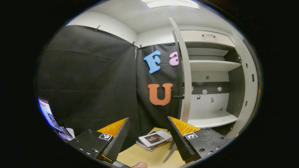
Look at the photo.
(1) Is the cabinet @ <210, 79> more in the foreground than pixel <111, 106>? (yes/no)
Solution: Yes
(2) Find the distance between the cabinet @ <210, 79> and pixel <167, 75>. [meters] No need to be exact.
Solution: 0.52 m
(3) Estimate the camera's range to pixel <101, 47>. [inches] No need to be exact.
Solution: 21 in
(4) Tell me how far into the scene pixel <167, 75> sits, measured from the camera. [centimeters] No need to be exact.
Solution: 89 cm
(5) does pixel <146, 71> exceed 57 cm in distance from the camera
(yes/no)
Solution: Yes
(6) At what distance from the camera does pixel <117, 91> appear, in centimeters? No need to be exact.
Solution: 73 cm
